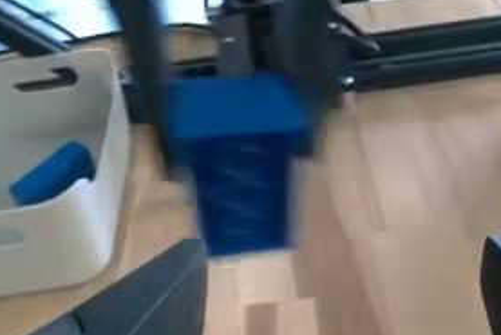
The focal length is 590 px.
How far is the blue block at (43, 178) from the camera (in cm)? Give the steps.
Real size ≈ 6.3 cm
Opposite edges: (11, 195), (89, 156)
Apparent size = √((89 - 11)² + (195 - 156)²) = 87 px
Distance from the camera = focal length × real size / apparent size = 590 × 6.3 / 87 = 42.7 cm
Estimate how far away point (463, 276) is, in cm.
36.8
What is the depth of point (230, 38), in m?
0.535
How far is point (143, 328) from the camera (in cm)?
7.2
